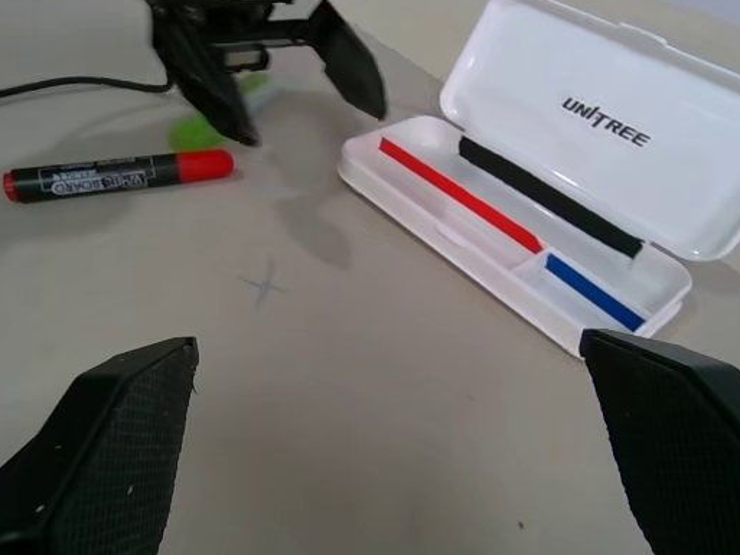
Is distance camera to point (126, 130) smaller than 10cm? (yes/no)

No

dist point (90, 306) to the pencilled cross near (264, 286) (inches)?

3.1

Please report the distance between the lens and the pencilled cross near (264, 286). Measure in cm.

27.7

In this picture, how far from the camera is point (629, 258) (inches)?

12.8

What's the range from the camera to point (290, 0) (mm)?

295

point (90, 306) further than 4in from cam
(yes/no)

Yes

